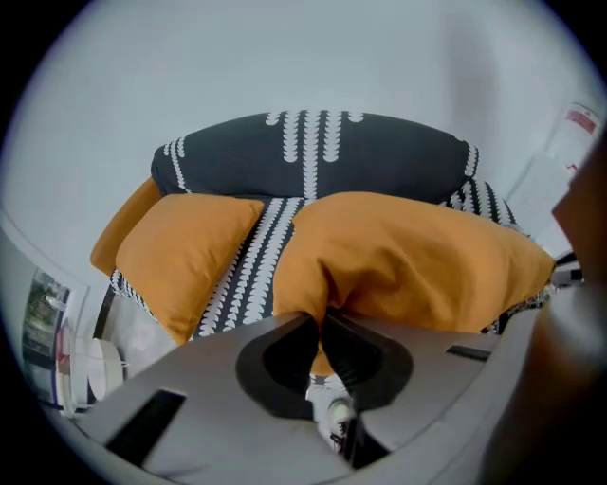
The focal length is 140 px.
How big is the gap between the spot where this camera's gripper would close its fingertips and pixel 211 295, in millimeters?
285

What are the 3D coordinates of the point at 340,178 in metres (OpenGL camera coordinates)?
(0.099, 0.203, -0.452)

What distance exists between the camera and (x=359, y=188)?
1.508 ft

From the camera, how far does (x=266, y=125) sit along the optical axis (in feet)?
1.238

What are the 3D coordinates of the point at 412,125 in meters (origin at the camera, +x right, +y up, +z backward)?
(0.321, 0.361, -0.321)

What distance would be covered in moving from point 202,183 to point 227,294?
1.693 feet

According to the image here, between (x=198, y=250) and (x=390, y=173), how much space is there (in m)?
0.571

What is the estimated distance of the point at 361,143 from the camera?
14.74 inches

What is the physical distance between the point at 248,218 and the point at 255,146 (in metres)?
0.274

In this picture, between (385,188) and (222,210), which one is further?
(385,188)

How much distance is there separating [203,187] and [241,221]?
416 millimetres

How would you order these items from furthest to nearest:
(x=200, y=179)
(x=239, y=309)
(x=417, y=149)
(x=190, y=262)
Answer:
(x=200, y=179)
(x=417, y=149)
(x=239, y=309)
(x=190, y=262)

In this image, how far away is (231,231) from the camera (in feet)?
1.008

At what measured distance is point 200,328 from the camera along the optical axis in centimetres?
25.6

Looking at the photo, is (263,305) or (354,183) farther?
(354,183)

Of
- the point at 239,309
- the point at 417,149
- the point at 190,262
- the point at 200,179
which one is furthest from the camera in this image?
the point at 200,179

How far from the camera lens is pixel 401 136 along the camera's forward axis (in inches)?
13.33

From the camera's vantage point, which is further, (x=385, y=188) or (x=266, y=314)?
(x=385, y=188)

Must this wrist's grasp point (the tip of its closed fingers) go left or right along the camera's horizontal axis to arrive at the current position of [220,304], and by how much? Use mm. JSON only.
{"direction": "left", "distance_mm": 224}

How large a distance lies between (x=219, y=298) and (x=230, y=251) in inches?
4.85

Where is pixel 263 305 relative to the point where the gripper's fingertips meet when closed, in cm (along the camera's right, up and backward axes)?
(-11.3, -9.5, -18.3)

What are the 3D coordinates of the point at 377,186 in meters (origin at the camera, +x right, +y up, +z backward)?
(0.226, 0.181, -0.444)

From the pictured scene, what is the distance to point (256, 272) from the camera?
34.2 cm

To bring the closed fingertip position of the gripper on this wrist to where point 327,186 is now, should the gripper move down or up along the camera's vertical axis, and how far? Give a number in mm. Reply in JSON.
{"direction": "up", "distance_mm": 237}

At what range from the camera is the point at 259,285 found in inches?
12.59

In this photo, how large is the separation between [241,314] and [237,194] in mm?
465

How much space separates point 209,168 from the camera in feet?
1.564
